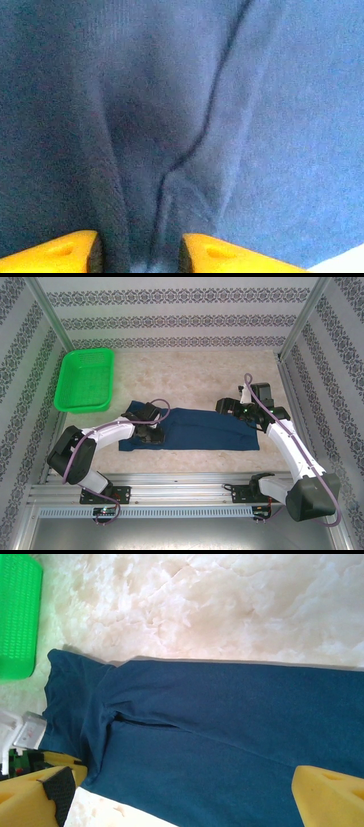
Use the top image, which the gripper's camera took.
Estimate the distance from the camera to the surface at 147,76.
Around 9 centimetres

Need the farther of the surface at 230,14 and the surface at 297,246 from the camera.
The surface at 297,246

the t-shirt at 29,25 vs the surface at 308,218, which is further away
The surface at 308,218

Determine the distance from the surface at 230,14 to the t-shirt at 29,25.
Around 5 centimetres

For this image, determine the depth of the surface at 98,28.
Around 9 centimetres

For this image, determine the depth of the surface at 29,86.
Around 9 centimetres

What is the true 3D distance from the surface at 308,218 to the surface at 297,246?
Around 1 centimetre

